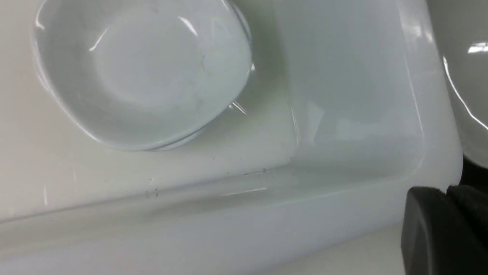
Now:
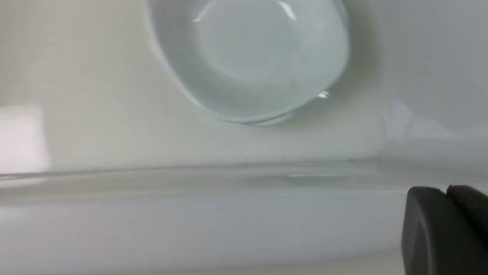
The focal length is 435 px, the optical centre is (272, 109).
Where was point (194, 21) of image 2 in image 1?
[90, 50]
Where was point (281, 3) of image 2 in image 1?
[181, 19]
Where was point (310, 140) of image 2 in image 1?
[226, 153]
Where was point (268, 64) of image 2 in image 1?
[173, 84]
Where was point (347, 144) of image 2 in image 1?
[264, 151]
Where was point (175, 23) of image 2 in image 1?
[68, 54]
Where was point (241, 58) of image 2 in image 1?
[144, 81]
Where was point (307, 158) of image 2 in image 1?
[225, 171]
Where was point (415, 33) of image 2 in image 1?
[311, 39]
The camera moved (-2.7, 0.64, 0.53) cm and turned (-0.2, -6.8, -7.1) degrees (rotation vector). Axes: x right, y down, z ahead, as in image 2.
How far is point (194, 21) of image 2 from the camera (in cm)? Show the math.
Same point in image 1: (90, 50)
Lens distortion: small
With the camera's turn undone = (90, 50) rotated by (0.2, 6.8, 7.1) degrees = (156, 33)
Shift in x = 156 - 194 = -38 px
Pixels from centre = 156 - 272 = -116 px
Depth = (focal length * move right - pixels from centre * move ahead) / shift = (435 * (-2.7) - (-116) * 0.53) / (-38) = (-1174.5 - (-61.48)) / (-38) = -1113.02 / (-38) = 29.3 cm
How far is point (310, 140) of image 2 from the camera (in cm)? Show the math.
Same point in image 1: (226, 153)
Lens distortion: small
With the camera's turn undone = (226, 153) rotated by (0.2, 6.8, 7.1) degrees = (273, 148)
Shift in x = 273 - 310 = -37 px
Pixels from centre = 273 - 272 = 1 px
Depth = (focal length * move right - pixels from centre * move ahead) / shift = (435 * (-2.7) - 1 * 0.53) / (-37) = (-1174.5 - 0.53) / (-37) = -1175.03 / (-37) = 31.8 cm
